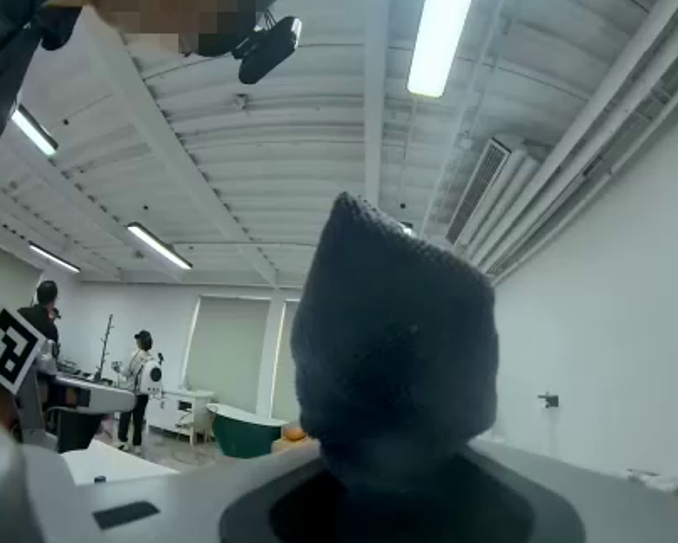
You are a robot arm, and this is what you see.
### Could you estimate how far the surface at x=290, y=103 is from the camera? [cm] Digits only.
167

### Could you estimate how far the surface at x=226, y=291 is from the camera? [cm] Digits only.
456

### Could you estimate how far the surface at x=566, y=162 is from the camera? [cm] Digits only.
123

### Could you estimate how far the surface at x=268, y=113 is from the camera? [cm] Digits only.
175

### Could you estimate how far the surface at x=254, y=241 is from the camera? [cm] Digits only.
343

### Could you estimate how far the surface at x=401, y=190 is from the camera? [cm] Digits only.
222

